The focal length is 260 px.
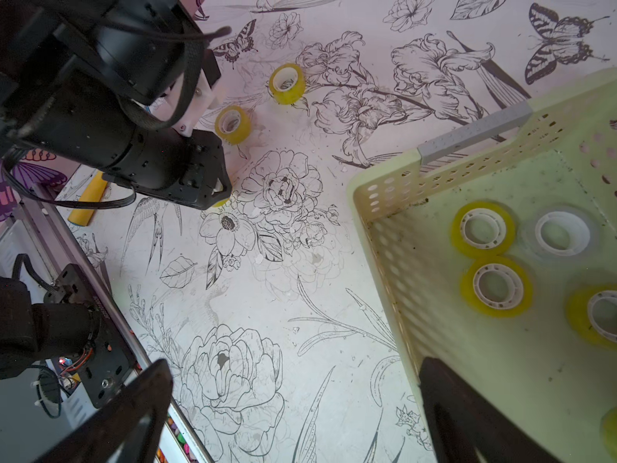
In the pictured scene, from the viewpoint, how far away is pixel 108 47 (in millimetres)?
127

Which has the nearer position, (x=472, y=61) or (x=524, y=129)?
(x=524, y=129)

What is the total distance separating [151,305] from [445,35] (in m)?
0.492

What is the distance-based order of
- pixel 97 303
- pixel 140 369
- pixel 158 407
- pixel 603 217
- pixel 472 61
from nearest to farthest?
pixel 158 407
pixel 603 217
pixel 472 61
pixel 140 369
pixel 97 303

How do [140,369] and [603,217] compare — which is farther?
[140,369]

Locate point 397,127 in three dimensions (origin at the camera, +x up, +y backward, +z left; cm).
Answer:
(11.4, -30.9, -10.4)

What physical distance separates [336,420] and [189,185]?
9.89 inches

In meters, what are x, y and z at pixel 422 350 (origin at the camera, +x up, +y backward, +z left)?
(-0.103, -0.248, -0.105)

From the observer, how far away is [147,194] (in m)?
0.237

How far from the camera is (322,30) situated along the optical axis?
14.78 inches

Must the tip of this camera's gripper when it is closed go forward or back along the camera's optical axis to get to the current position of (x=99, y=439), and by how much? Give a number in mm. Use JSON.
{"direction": "back", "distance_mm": 33}

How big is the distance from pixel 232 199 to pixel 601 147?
1.196ft

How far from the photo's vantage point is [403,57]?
329mm

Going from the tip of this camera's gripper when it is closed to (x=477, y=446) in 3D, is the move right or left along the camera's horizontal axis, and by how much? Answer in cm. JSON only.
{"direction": "right", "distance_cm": 4.9}

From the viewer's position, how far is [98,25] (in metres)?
0.122

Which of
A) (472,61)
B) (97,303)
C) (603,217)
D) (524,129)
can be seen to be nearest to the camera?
(524,129)

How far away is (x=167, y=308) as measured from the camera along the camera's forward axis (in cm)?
33.4

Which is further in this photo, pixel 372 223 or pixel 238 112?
pixel 238 112

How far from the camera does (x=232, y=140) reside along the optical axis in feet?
1.181

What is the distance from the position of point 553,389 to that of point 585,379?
2.3cm

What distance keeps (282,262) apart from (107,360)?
0.845 ft

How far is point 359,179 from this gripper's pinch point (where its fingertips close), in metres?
0.158

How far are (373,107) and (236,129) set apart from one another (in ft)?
0.598

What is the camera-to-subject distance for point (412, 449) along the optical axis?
0.234 meters

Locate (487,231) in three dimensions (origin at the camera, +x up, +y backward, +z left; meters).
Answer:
(0.000, -0.256, -0.170)

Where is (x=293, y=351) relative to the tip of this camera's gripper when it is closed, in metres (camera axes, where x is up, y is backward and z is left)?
(-0.070, -0.184, 0.013)

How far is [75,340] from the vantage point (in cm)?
31.3
